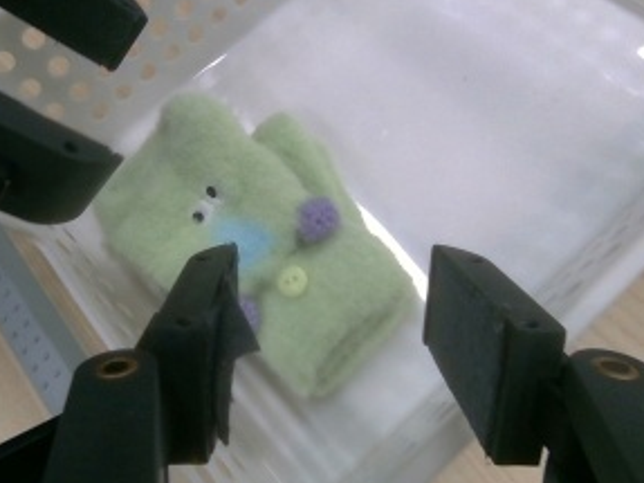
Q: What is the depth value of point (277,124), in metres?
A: 0.192 m.
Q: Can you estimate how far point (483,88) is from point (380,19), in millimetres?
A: 66 mm.
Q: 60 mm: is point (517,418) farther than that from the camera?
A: Yes.
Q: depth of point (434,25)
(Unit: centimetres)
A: 25.0 cm.
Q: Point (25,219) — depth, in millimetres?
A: 99 mm.
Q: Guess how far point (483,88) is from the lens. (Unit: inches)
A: 9.3 in.
